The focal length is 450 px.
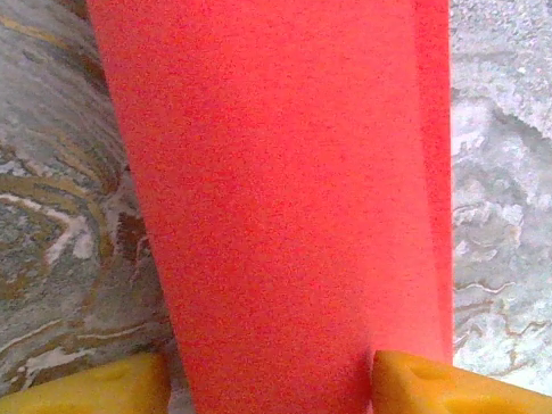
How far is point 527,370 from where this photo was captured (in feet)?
0.594

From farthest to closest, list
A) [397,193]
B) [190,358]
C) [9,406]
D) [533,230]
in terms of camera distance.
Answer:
1. [533,230]
2. [397,193]
3. [190,358]
4. [9,406]

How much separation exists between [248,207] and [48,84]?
0.041 m

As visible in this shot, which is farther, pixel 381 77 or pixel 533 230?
pixel 533 230

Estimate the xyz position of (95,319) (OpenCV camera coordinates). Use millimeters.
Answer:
(-34, 21, 83)

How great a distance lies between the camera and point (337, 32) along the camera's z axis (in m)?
0.094

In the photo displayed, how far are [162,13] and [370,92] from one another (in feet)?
0.166

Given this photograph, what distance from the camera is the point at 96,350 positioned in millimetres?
85

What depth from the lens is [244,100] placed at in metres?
0.083

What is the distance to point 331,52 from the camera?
0.094 meters

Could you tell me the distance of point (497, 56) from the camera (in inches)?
5.26

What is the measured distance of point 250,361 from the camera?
93mm

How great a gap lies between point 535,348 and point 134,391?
0.169 m

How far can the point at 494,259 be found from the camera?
15.3 centimetres

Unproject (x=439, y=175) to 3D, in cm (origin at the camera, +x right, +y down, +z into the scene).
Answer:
(4.6, -0.9, 12.6)

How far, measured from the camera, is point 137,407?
74 millimetres

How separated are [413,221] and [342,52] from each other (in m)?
0.051

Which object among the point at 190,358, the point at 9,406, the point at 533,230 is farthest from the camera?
the point at 533,230

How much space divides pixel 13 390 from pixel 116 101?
0.055 m

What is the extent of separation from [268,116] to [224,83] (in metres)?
0.011

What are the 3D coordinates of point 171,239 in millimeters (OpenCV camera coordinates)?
(-20, 6, 83)

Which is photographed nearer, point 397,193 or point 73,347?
point 73,347
